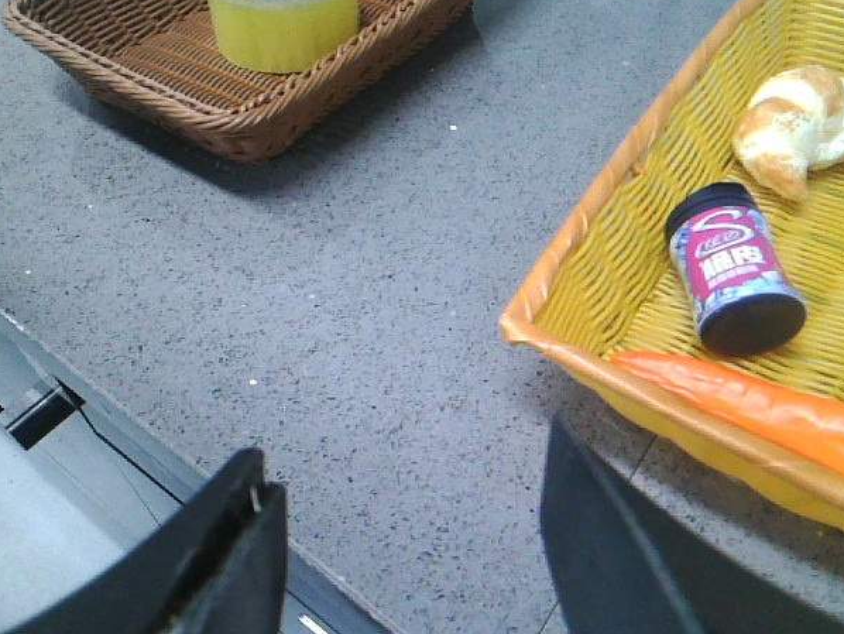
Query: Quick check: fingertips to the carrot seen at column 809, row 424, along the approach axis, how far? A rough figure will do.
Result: 16 cm
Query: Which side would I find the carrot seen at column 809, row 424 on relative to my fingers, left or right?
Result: right
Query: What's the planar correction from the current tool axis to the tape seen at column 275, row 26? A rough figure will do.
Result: left: 9 cm, up: 8 cm
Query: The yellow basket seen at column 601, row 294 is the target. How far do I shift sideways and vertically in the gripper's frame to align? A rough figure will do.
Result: right: 10 cm, down: 5 cm
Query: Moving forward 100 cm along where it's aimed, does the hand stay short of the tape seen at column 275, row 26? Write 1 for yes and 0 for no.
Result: 0
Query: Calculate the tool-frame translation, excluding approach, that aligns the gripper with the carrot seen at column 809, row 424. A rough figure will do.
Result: right: 17 cm, down: 8 cm
